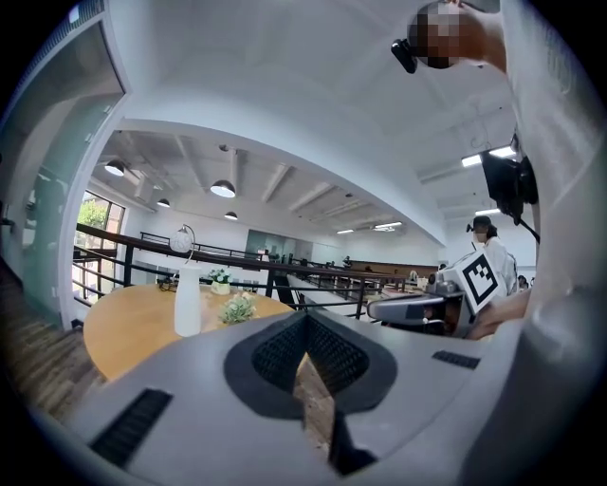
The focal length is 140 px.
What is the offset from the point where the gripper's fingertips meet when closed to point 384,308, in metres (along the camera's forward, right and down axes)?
(0.065, 0.105, 0.037)

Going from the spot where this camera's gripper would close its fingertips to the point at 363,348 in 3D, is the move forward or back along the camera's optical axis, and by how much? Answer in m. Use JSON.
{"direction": "back", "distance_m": 0.060}

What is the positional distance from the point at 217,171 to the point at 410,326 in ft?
18.068

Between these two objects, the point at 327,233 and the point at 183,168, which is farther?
the point at 327,233

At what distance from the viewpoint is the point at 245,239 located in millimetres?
5915

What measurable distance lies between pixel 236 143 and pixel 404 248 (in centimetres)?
605.7

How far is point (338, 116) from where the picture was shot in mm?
1730

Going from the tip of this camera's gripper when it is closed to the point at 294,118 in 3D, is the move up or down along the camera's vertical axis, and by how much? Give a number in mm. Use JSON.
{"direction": "up", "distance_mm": 1566}

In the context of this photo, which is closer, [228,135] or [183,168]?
[228,135]

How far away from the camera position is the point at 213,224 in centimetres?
534.0

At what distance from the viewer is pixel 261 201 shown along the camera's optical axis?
6.131m

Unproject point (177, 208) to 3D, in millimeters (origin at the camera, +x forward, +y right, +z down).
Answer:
(4591, -5072, -1413)

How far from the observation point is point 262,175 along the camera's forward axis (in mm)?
4365

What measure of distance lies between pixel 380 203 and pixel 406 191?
1.014 meters

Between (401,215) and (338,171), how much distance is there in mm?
1561

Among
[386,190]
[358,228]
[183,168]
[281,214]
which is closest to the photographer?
[386,190]

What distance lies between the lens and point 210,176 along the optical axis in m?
4.275

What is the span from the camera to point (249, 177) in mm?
4496

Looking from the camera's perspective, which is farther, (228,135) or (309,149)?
(309,149)

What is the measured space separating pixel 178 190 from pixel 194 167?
1.968 metres

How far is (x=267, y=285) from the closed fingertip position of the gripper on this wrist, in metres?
1.211

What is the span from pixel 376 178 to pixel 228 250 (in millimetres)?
5675

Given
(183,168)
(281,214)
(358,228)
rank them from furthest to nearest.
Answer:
(281,214), (358,228), (183,168)

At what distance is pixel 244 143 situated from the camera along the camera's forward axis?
1210mm

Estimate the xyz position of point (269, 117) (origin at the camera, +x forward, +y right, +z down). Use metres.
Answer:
(1.263, -0.376, -1.402)

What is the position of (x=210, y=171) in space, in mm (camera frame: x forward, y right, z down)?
(4025, -3154, -2432)

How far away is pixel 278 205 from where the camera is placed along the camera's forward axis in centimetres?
633.8
